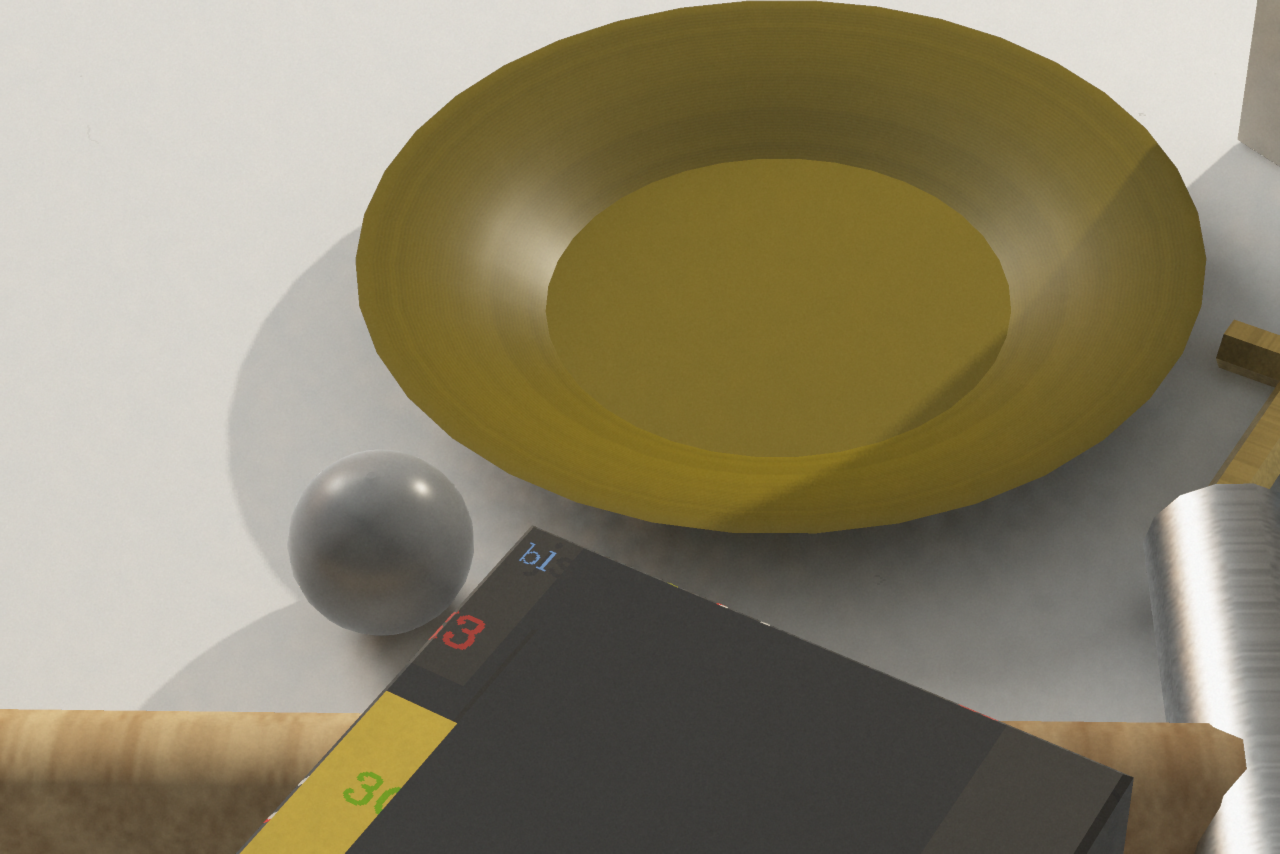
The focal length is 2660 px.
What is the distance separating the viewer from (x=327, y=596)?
1.395 feet

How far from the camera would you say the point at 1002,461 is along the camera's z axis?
44.3cm

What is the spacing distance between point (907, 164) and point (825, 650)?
27.8 centimetres

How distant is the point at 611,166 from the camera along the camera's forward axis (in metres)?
0.522

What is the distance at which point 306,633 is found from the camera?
0.442 meters

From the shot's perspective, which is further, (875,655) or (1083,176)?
(1083,176)

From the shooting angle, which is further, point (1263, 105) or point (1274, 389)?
point (1263, 105)

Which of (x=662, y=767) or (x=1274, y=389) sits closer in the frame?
(x=662, y=767)

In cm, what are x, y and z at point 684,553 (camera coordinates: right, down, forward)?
(0.8, 2.2, 45.3)

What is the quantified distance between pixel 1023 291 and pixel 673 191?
0.240ft

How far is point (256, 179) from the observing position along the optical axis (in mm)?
535

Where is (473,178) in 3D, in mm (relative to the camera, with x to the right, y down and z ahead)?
(-32, -48, 509)

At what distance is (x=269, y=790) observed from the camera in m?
0.388

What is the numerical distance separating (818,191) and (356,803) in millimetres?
293

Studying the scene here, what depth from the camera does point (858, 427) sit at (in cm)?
46.8

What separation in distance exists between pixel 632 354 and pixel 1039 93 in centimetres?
10.0

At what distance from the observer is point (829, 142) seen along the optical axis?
52.7cm

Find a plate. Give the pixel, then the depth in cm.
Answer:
[780,266], 50.2 cm
